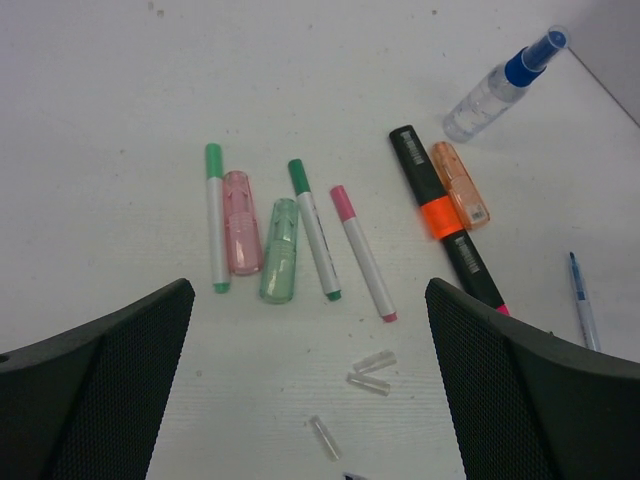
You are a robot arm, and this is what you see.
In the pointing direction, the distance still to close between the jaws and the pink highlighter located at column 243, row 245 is 12.4 cm.
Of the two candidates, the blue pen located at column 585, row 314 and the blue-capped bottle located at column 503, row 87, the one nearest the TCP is the blue-capped bottle.
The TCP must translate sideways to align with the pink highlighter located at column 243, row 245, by 5.6 cm to the left.
